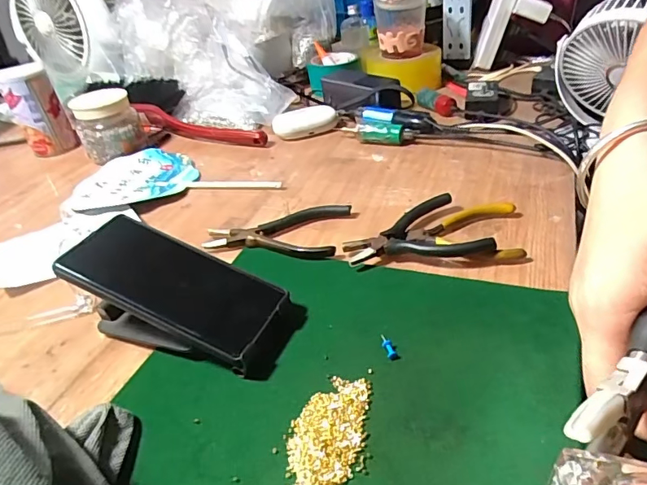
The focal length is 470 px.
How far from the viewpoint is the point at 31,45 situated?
1.002 meters

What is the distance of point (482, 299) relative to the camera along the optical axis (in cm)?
37.1

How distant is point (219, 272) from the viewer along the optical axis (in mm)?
389

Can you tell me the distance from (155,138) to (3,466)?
1.994 feet

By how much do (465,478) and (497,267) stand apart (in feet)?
0.631

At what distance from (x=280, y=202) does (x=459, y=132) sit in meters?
0.246

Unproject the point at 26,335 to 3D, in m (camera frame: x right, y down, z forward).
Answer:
(-0.252, 0.080, 0.426)

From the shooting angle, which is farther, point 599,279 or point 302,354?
point 302,354

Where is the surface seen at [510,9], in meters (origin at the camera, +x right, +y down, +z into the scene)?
(0.300, -0.373, 0.736)

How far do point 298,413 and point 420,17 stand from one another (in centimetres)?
63.6

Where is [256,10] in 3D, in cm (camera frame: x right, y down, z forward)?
(-11.5, -40.5, 84.1)

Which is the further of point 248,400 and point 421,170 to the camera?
point 421,170

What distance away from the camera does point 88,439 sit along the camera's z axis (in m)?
0.298

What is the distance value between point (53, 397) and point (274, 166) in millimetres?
352

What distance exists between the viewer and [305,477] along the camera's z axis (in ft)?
0.914

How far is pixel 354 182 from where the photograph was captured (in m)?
0.548

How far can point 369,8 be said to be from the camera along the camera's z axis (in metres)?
0.820

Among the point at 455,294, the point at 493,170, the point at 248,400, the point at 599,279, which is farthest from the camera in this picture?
the point at 493,170

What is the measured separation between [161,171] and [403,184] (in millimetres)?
326

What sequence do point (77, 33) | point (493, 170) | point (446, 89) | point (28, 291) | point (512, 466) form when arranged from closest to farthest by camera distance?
point (512, 466) < point (28, 291) < point (493, 170) < point (446, 89) < point (77, 33)

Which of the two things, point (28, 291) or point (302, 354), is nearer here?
point (302, 354)

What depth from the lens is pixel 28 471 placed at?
0.209 metres

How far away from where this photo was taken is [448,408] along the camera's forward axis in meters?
0.299
